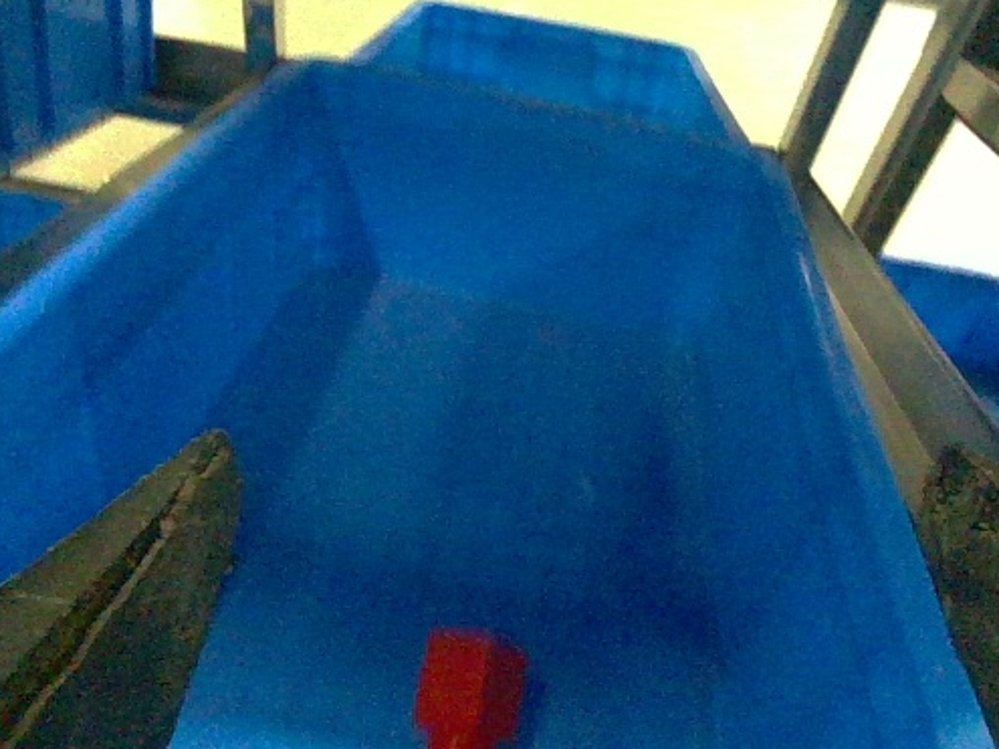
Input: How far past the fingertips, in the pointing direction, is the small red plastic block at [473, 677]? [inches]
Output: The small red plastic block at [473, 677]: 4.9 inches.
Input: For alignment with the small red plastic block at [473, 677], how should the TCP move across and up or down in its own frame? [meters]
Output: Move 0.022 meters left and 0.226 meters down.
